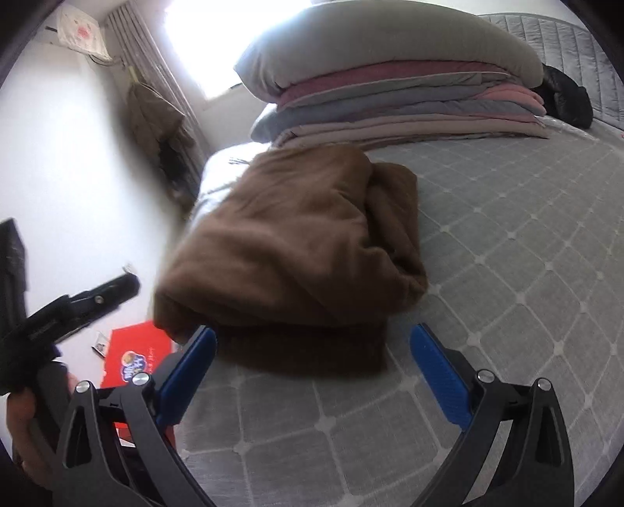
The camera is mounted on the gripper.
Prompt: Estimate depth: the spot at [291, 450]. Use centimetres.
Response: Estimated at 16.7 centimetres.

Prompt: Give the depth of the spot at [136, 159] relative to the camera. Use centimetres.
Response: Approximately 141.6 centimetres.

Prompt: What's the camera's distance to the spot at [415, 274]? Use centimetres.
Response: It's roughly 18.2 centimetres from the lens.

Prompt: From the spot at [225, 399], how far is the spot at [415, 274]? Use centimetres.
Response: Somewhere around 23.2 centimetres.

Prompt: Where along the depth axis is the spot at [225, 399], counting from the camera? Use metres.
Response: About 0.222 metres.

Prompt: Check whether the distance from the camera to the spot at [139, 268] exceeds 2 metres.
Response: no

